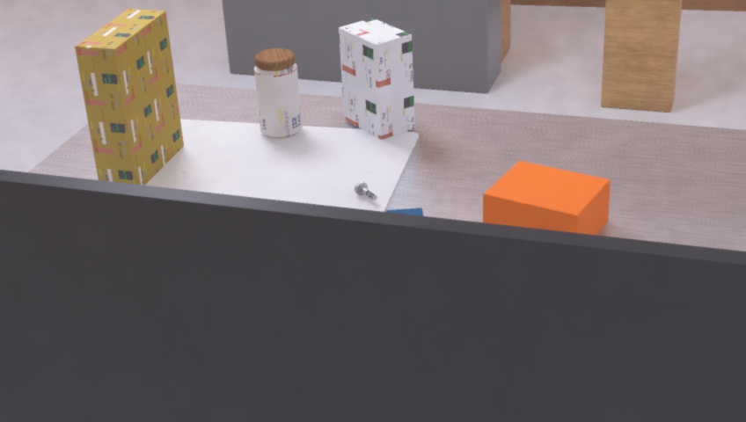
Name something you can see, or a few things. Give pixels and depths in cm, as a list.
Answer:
- bolt [363,190]: 162.9 cm

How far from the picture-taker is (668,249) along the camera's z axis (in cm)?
92.0

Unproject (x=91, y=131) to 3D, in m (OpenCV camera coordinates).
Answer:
(-0.392, -0.111, 1.654)

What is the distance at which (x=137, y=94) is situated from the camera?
1.653 m

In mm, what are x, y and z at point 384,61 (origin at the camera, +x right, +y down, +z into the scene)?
(17, -221, 1745)

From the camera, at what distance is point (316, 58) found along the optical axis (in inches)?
146.52

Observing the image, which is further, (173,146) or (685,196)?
(173,146)

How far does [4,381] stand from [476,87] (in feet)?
8.366

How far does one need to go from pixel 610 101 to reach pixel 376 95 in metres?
1.826

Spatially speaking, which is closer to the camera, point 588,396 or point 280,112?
point 588,396

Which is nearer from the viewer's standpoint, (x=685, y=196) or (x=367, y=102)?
(x=685, y=196)

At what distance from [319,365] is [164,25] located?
79.9cm

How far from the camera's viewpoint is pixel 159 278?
1079mm

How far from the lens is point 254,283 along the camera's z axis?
3.438 feet

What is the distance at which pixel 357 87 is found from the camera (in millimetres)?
1807

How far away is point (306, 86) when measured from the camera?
3722mm

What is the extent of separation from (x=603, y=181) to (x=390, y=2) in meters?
2.136

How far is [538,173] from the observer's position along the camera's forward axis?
1.544 meters
